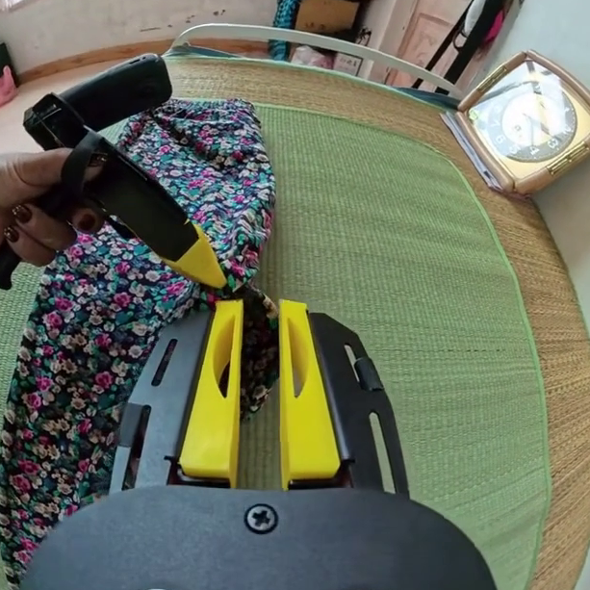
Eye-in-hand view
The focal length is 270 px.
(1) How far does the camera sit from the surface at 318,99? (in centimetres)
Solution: 53cm from the camera.
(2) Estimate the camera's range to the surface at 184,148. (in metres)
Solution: Around 0.36m.
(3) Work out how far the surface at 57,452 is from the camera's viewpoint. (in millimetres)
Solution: It's roughly 162mm from the lens.
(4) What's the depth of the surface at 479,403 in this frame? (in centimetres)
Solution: Looks like 29cm.
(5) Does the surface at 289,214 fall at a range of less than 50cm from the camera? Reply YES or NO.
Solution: YES
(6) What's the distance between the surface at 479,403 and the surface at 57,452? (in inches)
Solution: About 19in, straight-line.
